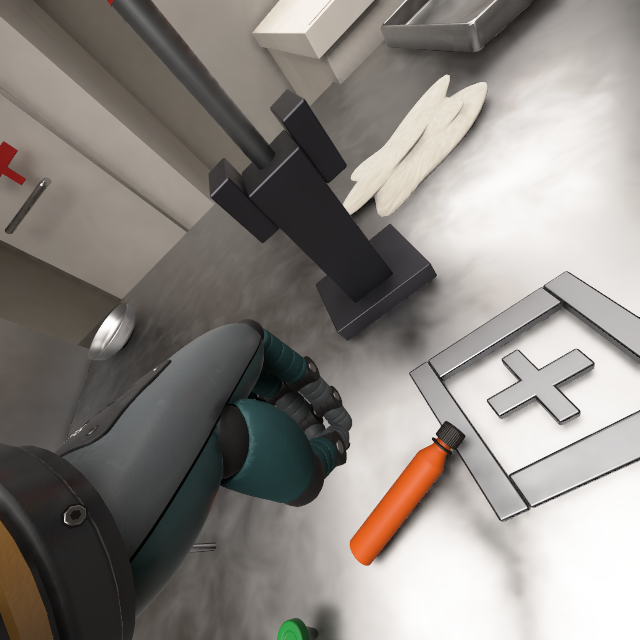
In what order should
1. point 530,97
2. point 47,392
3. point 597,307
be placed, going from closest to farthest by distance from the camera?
point 597,307 < point 530,97 < point 47,392

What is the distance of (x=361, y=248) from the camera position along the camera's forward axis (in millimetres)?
306

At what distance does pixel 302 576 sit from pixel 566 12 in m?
0.767

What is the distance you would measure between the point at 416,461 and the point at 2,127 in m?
2.100

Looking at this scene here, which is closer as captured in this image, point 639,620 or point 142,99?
point 639,620

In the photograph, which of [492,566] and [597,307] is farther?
[597,307]

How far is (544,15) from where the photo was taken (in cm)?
43.8

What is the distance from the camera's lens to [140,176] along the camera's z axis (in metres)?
1.605

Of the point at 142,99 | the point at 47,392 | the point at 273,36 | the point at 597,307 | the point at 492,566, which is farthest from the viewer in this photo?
the point at 142,99

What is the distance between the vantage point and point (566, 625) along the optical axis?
17.4 cm

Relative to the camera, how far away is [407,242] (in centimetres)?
35.5

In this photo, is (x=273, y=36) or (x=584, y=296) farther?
(x=273, y=36)

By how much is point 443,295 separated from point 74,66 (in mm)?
2051

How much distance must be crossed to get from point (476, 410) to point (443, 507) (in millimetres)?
82

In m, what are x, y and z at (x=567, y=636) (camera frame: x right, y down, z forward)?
(0.144, 0.184, 0.172)

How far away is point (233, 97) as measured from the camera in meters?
1.517

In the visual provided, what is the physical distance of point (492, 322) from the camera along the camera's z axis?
0.876 ft

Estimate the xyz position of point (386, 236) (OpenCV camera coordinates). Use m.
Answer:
(0.085, -0.107, 0.381)

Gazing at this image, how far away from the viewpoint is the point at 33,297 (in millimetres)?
2254

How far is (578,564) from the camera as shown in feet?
0.598

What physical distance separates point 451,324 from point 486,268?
0.070 meters

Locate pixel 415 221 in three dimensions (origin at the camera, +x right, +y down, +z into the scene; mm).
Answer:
(128, -132, 398)

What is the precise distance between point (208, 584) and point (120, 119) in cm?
189.8
